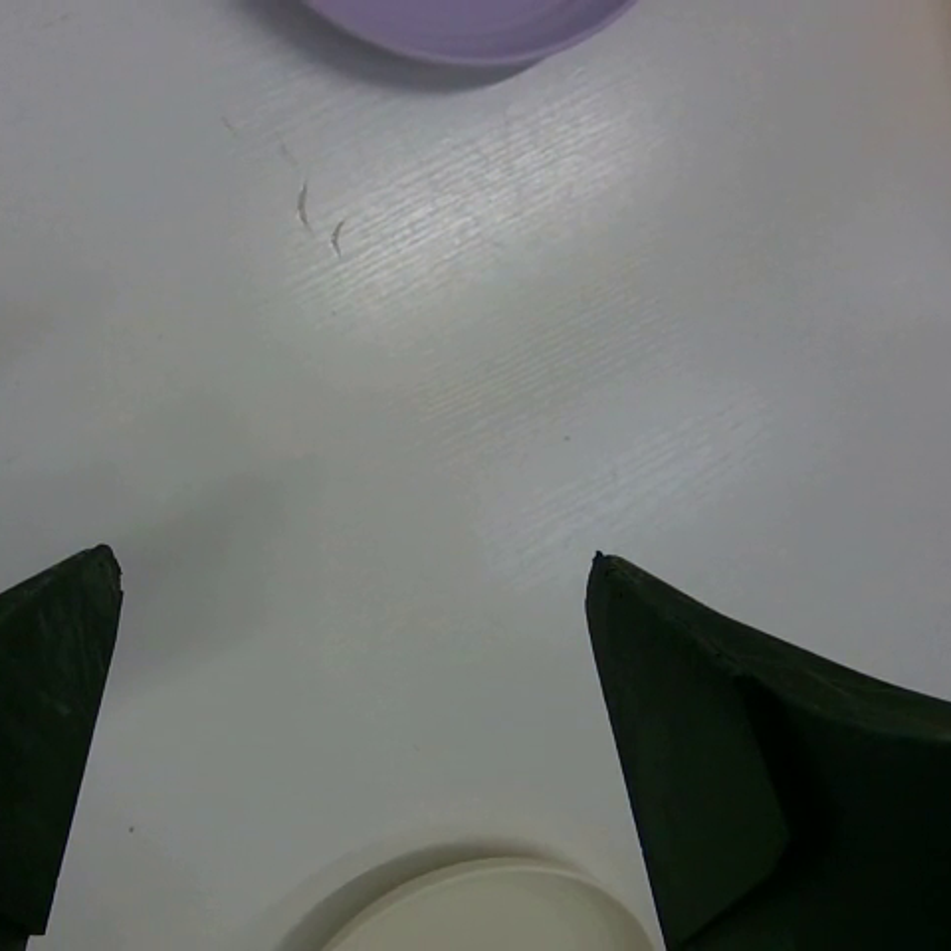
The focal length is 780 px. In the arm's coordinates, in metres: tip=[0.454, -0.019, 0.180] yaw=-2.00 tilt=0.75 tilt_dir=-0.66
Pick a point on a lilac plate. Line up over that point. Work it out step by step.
Lilac plate: pixel (436, 30)
Spot straight below the gripper: (292, 464)
Error right in the image ≈ 0.057 m
Error up in the image ≈ 0.160 m
Image right, in the arm's axes = (cos(yaw), sin(yaw)) = (cos(-2.00), sin(-2.00)) = (-0.416, -0.909)
Image up, in the arm's axes = (-sin(yaw), cos(yaw)) = (0.909, -0.416)
Move = error right · image right + error up · image up = 0.057 · (-0.416, -0.909) + 0.160 · (0.909, -0.416) = (0.122, -0.118) m
Target = tip + move = (0.454, -0.019) + (0.122, -0.118) = (0.576, -0.137) m
Distance to move = √(0.122² + (-0.118)²) = 0.170 m
Lined up to begin with (within 0.02 m)? 0.170 ≥ 0.02, so no
